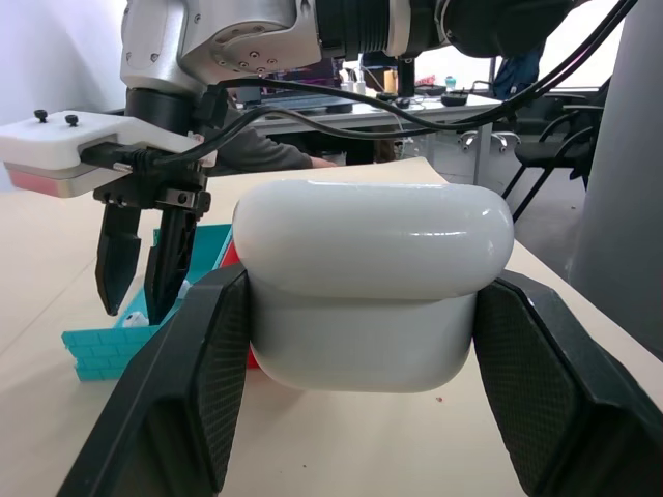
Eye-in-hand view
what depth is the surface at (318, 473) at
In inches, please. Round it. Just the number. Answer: 8
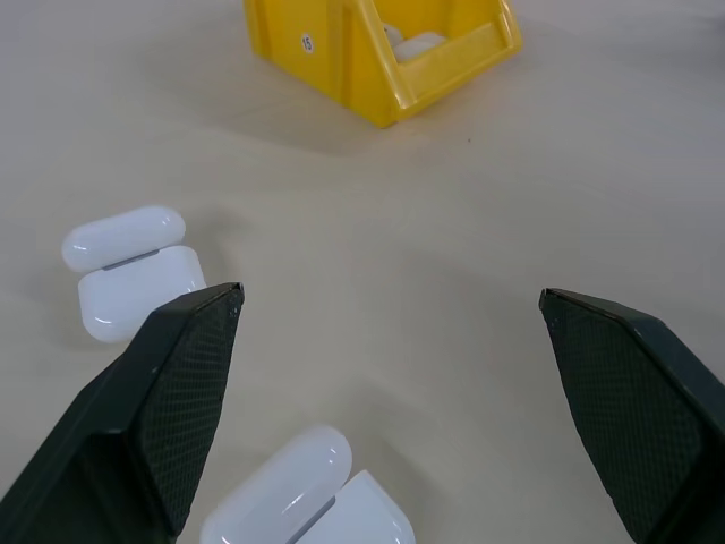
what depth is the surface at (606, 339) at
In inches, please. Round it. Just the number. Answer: 3
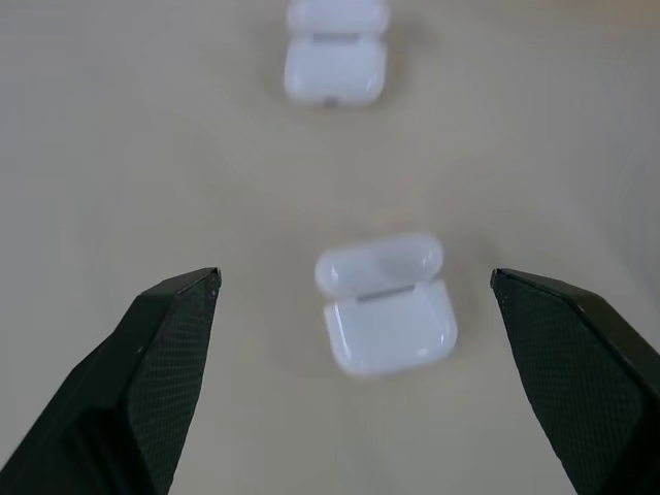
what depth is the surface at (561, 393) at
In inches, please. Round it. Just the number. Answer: 3
